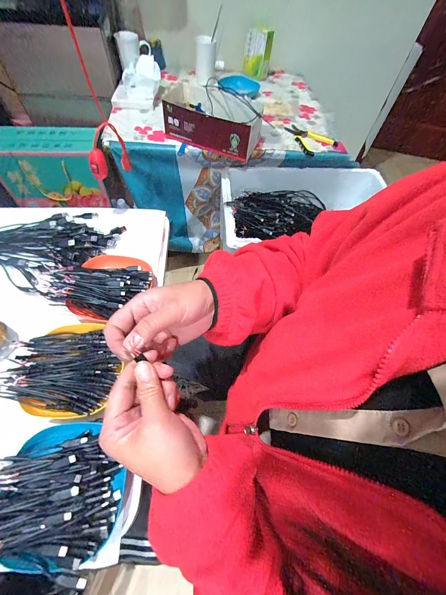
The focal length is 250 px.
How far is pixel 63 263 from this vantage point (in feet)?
1.604

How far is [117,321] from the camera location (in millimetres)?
258

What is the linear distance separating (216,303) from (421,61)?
5.453 ft

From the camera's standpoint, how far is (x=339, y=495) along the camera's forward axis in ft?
0.612

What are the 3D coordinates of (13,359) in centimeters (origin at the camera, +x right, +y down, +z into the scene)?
(-30.0, 8.9, 36.4)

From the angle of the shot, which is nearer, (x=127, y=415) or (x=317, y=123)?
(x=127, y=415)

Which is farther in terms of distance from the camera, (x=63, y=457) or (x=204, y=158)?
(x=204, y=158)

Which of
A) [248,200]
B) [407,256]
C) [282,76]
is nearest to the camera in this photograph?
[407,256]

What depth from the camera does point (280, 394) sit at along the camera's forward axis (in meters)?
0.244

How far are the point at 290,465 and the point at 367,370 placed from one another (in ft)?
0.392

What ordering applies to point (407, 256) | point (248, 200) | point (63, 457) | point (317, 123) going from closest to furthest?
1. point (407, 256)
2. point (63, 457)
3. point (248, 200)
4. point (317, 123)

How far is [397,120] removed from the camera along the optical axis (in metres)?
1.513

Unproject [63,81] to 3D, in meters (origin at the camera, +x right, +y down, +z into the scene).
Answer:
(-0.492, -0.664, 0.782)

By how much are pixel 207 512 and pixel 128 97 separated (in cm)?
100.2

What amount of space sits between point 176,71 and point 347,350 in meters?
1.182

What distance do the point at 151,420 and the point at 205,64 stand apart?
3.661 ft

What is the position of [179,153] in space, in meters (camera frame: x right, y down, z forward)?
(-0.120, -0.402, 0.711)

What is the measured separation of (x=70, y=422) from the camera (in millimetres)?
340

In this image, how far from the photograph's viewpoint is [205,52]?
835 millimetres

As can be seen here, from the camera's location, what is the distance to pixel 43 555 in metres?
0.267

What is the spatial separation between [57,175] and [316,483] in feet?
3.417

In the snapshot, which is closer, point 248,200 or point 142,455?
point 142,455

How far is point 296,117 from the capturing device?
84.0 centimetres
